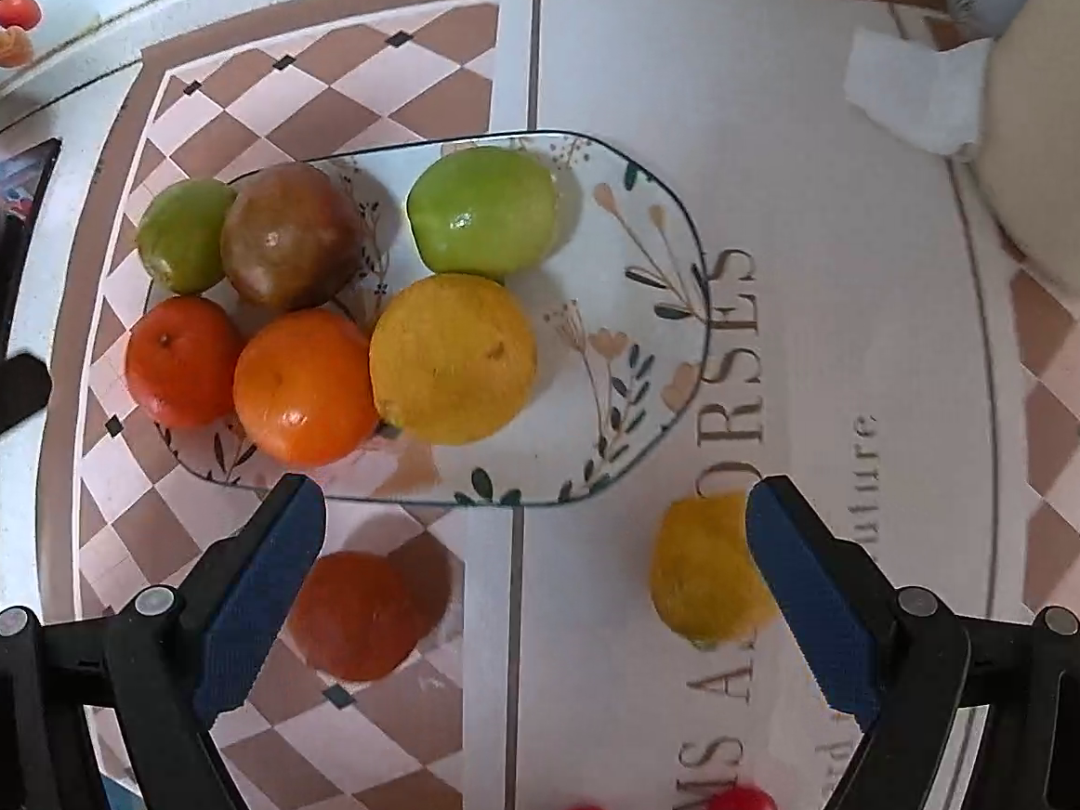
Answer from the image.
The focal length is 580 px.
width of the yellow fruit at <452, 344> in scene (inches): 2.2
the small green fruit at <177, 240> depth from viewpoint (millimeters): 222
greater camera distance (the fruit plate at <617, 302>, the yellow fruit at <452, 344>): fruit plate
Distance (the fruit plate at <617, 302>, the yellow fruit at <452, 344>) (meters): 0.083
